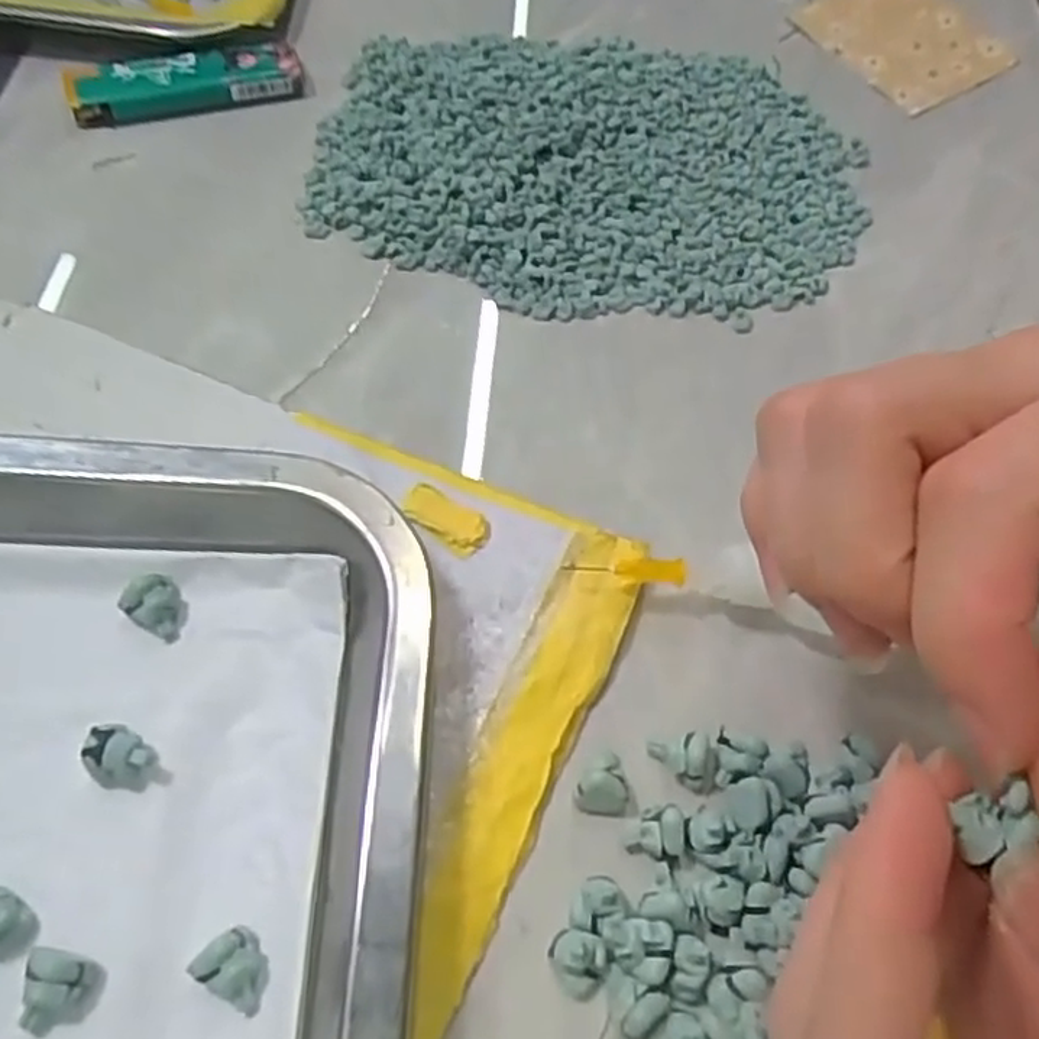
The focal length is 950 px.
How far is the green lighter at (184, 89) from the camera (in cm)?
33.9
